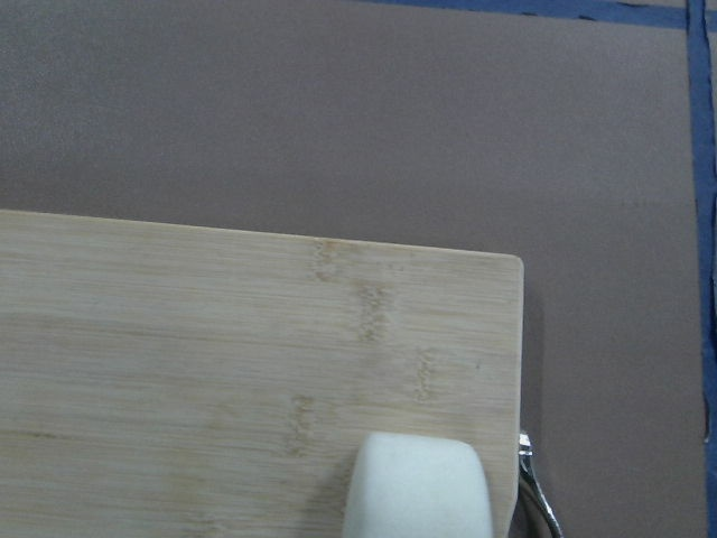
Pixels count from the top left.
**Question:** Between point column 391, row 448 and point column 452, row 367, which is nearer the lens?
**Answer:** Between point column 452, row 367 and point column 391, row 448, the one that comes first in depth is point column 391, row 448.

**Question:** Under 16 inches from the camera, point column 187, row 454? Write 1 for yes and 0 for no.
**Answer:** 1

**Question:** What distance separates point column 567, row 346 from the camera?
**Answer:** The camera is separated from point column 567, row 346 by 7.5 inches.

**Question:** From the camera, how far is point column 342, row 447?
**Answer:** In camera coordinates, point column 342, row 447 has a depth of 6.6 inches.

**Question:** Say the depth of point column 512, row 458.
**Answer:** In this image, the depth of point column 512, row 458 is roughly 6.6 inches.

**Question:** Compute the depth of point column 686, row 367 in camera coordinates.
**Answer:** The camera is separated from point column 686, row 367 by 7.5 inches.

